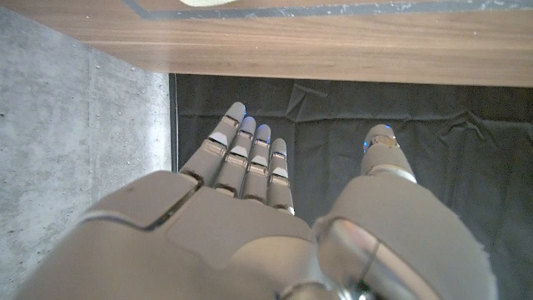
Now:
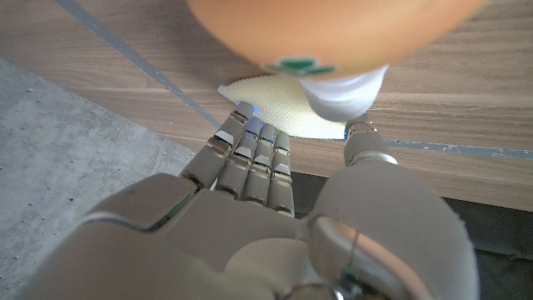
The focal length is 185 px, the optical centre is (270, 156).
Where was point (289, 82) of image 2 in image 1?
out of view
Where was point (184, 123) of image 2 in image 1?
[103, 15]
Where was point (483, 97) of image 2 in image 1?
out of view
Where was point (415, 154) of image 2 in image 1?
[325, 24]
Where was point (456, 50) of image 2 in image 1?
out of view
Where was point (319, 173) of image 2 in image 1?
[265, 73]
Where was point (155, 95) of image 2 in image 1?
out of view
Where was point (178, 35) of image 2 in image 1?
out of view
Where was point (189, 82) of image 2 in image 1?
out of view
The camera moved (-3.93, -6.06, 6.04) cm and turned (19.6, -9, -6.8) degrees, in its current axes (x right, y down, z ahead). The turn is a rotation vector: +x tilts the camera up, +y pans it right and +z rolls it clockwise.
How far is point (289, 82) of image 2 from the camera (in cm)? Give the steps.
Same point in image 1: out of view, so can't triangulate
Depth by eye ≈ 13.1 cm
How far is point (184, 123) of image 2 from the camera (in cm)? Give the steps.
Same point in image 1: (103, 15)
Lens distortion: small, but non-square pixels can throw off triangulation
Depth by eye ≈ 31.1 cm
